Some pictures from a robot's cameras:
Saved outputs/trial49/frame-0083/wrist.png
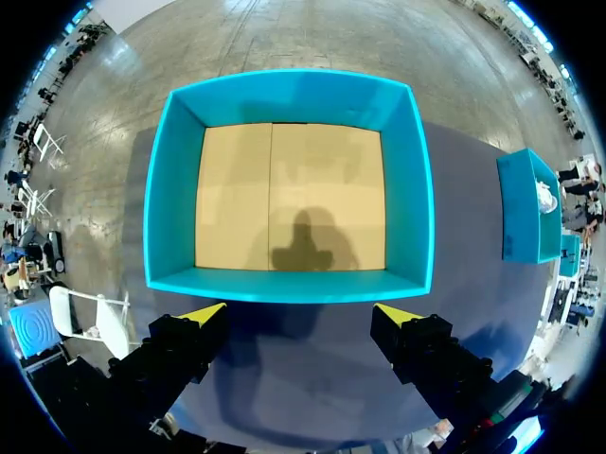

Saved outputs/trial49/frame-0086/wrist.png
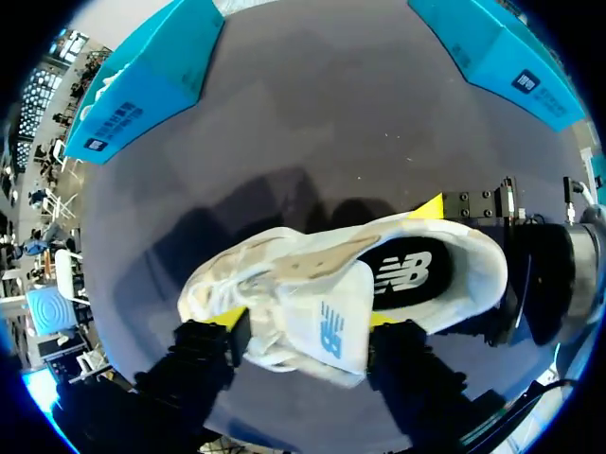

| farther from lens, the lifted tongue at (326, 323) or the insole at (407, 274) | The insole |
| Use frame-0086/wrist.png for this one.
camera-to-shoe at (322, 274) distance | 92 millimetres |
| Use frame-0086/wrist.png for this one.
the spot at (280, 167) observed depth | 208 millimetres |
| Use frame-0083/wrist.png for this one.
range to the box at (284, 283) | 262 millimetres |
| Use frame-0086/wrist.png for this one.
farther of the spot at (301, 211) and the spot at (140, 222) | The spot at (140, 222) |
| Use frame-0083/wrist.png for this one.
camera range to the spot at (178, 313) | 345 millimetres |
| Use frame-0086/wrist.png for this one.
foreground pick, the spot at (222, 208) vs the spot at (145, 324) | The spot at (222, 208) |
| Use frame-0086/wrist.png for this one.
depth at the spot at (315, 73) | 199 millimetres |
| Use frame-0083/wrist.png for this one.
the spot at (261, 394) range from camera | 345 millimetres |
